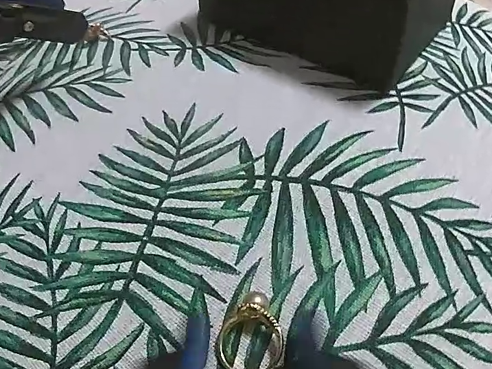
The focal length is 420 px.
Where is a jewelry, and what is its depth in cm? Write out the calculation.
Pixel: (252, 307)
Opposite edges: (215, 351), (279, 325)
Apparent size = sqrt((279 - 215)^2 + (351 - 325)^2) = 69 px
Physical size: about 2.2 cm
Distance from the camera = focal length * physical size / apparent size = 420 * 2.2 / 69 = 13.4 cm
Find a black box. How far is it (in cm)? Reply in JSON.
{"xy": [362, 31], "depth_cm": 18.3}
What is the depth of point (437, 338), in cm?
12.9
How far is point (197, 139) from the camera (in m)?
0.18
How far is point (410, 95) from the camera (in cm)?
20.4
